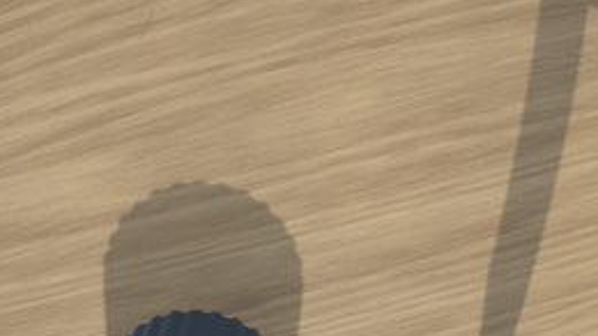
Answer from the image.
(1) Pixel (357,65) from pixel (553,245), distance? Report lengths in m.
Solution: Approx. 0.053 m.
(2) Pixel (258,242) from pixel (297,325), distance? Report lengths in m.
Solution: Approx. 0.019 m.
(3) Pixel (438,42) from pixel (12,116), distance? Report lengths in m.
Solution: Approx. 0.080 m.
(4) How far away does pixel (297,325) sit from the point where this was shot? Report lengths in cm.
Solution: Approx. 11.7 cm.
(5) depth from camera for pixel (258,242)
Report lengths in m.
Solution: Approx. 0.114 m.
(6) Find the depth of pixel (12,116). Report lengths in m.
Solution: Approx. 0.108 m.
